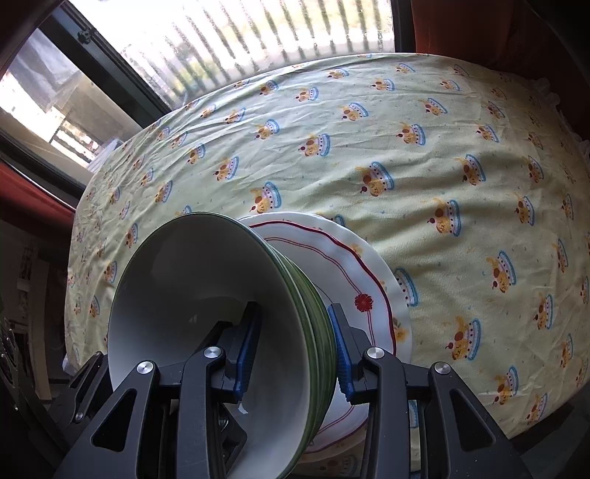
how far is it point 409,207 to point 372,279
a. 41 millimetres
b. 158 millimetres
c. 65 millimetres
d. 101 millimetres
d
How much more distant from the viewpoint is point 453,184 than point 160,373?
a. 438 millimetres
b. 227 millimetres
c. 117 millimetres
c
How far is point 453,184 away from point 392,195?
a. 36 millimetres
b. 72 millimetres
b
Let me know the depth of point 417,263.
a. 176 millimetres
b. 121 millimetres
a
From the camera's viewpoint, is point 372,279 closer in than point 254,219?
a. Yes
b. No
a
